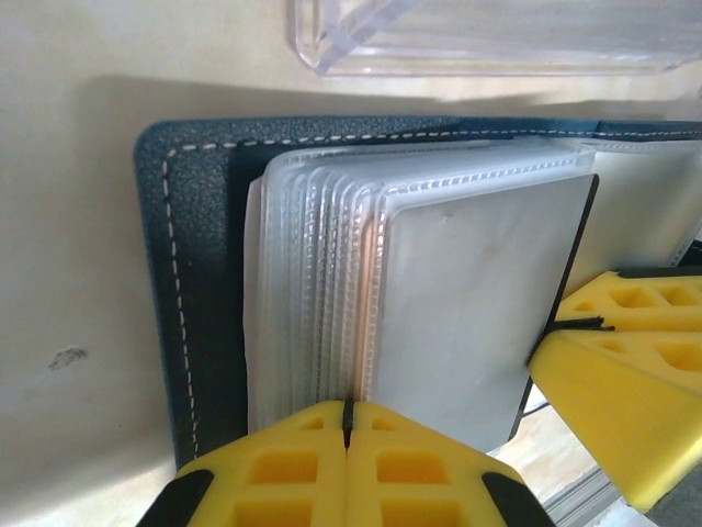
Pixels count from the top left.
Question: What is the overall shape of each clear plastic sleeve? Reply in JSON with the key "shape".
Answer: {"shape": "rounded rectangle"}

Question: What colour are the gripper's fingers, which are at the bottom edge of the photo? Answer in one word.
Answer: Yellow

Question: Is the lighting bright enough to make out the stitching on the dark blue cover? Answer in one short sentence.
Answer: Yes, the light is bright enough to see the pale stitching clearly.

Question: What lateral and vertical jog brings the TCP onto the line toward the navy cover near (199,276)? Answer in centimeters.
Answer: left by 2.5, up by 3.9

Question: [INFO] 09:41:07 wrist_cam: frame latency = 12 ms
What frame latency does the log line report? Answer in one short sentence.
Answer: The log line reports a frame latency of 12 ms.

